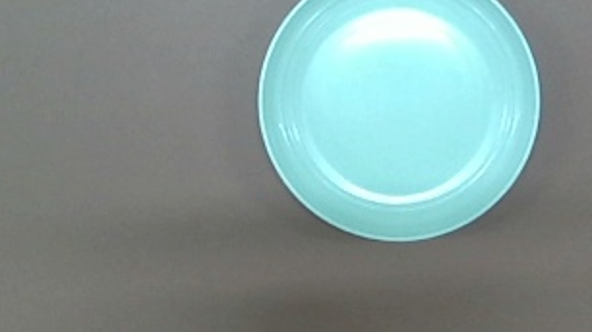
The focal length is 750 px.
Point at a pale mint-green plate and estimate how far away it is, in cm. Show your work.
Pixel: (399, 80)
Edge pixels: (260, 101), (538, 101)
Size in the image = 538 - 260 = 278 px
Real size ~ 19.6 cm
Depth = focal length * real size / size in the image = 750 * 19.6 / 278 = 52.9 cm
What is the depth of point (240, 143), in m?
0.551
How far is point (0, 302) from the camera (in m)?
0.555
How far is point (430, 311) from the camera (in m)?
0.565
